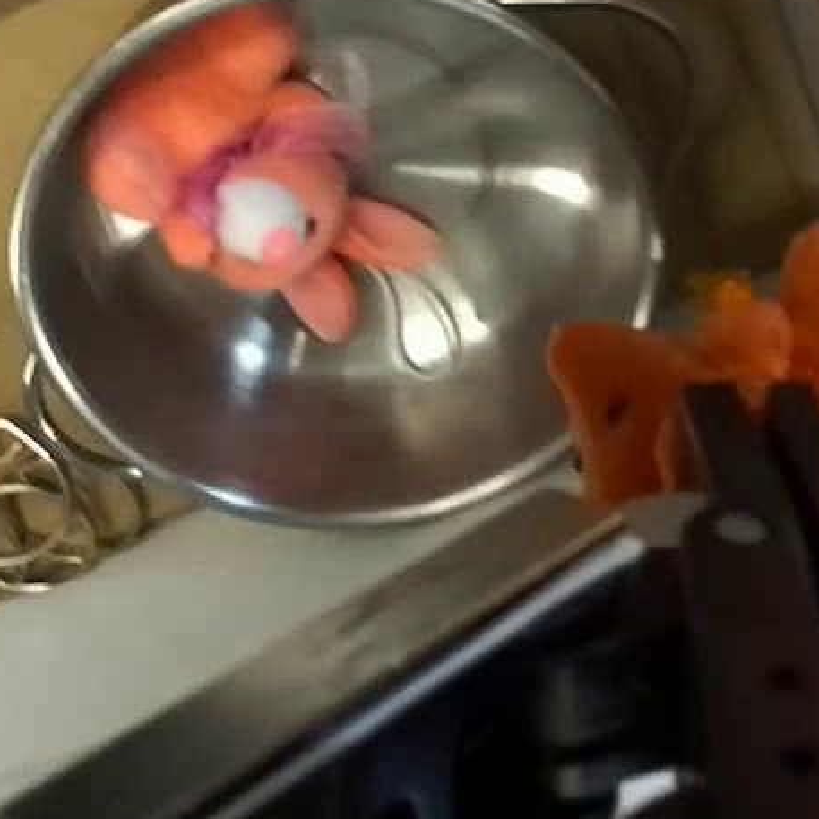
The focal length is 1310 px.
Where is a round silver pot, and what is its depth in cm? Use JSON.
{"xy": [264, 439], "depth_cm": 27.4}
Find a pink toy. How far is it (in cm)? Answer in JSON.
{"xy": [237, 158], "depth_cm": 25.8}
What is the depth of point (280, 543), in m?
0.299
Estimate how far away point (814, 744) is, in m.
0.086
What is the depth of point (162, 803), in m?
0.086
